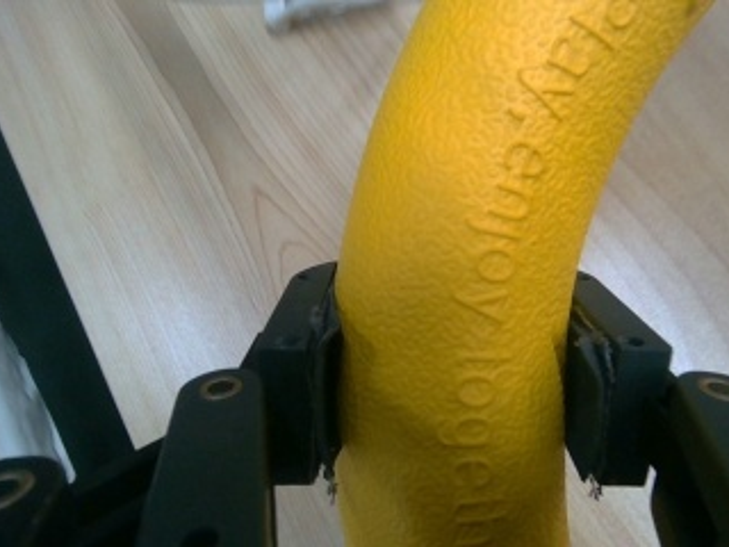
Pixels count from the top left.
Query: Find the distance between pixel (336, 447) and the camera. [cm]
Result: About 7.9 centimeters.
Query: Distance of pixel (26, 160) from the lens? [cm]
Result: Somewhere near 26.0 centimeters.
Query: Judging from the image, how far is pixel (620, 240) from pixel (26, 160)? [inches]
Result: Looks like 11.1 inches.
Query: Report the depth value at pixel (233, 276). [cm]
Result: That's 22.0 centimeters.
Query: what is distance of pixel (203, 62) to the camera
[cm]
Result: That's 24.8 centimeters.
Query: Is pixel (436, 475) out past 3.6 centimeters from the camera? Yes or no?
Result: Yes.
